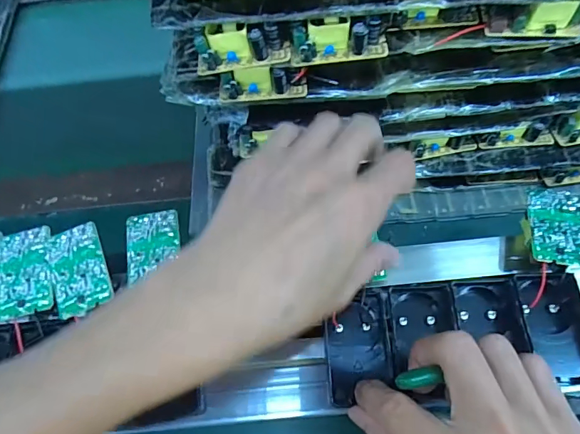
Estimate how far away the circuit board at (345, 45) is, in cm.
26.5
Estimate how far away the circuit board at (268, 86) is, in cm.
28.9
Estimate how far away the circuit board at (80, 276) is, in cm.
28.9
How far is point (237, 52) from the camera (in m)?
0.259
